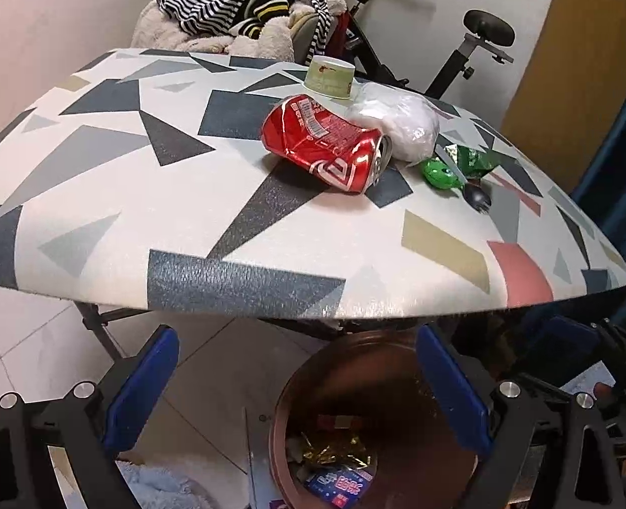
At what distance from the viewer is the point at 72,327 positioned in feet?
1.812

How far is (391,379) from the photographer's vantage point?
16.14 inches

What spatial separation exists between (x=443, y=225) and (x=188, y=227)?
21.3 cm

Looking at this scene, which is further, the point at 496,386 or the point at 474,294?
the point at 474,294

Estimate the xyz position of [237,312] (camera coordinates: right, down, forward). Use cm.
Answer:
(-4.2, 3.3, 16.7)

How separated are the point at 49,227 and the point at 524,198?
541 mm

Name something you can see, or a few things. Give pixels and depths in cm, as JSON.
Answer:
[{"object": "geometric-patterned table", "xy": [122, 185], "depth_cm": 19.8}, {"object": "crushed red can", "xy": [327, 146], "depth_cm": 23.2}]

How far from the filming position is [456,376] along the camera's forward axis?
0.269 feet

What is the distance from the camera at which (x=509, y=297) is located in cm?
23.0

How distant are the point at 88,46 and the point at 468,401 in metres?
1.214

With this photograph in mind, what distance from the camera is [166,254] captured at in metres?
0.170

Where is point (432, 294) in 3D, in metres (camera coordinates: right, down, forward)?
(0.085, 0.029, 0.207)

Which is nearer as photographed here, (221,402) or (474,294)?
(474,294)

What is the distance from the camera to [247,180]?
237 millimetres

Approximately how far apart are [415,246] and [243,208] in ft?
0.433

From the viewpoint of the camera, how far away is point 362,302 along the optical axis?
190 mm

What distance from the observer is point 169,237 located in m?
0.179
